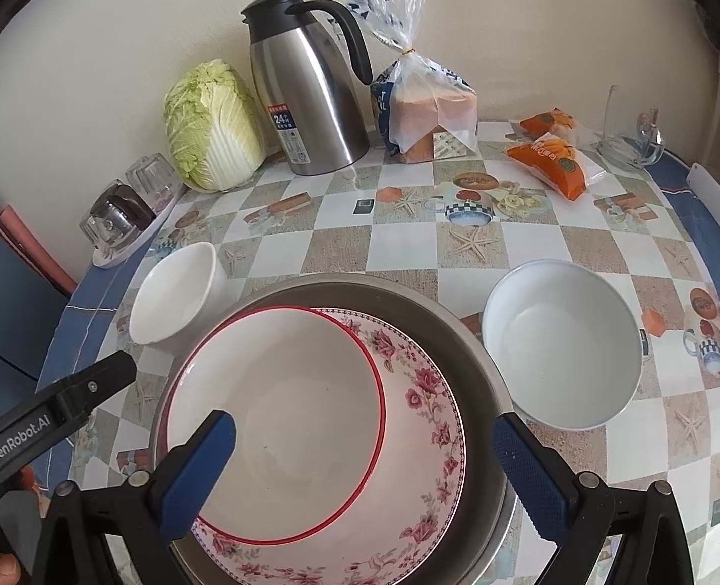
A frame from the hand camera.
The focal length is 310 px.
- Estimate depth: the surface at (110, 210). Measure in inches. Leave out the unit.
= 16.2
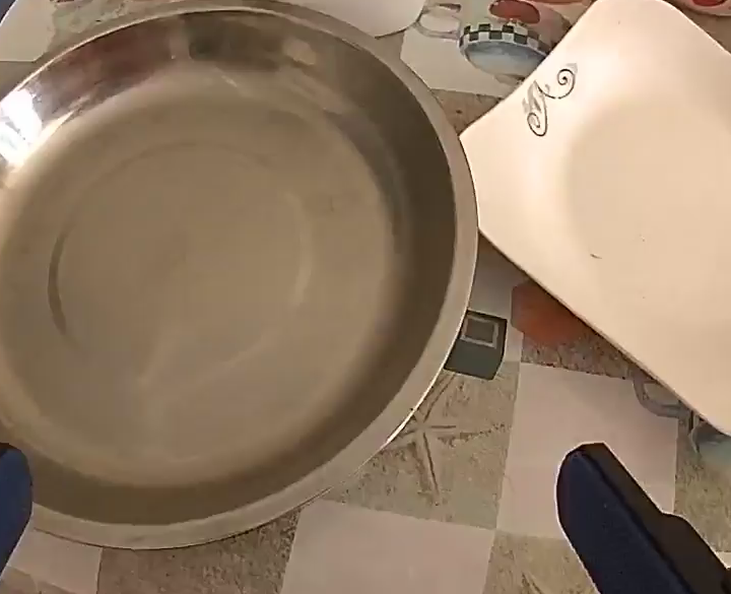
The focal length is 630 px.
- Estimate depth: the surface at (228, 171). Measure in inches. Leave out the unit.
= 10.3
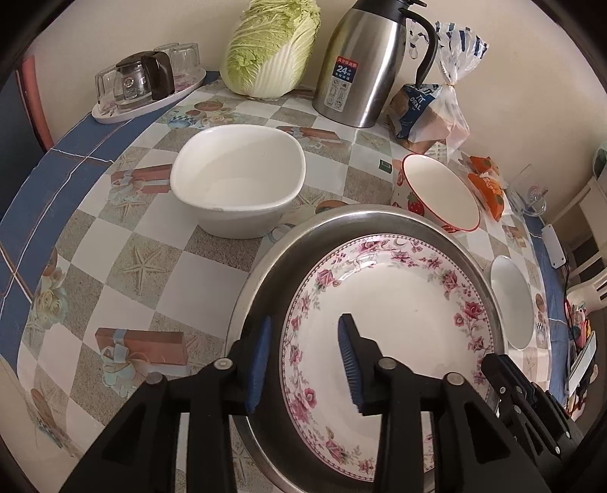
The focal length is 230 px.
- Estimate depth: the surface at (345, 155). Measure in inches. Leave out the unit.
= 11.7
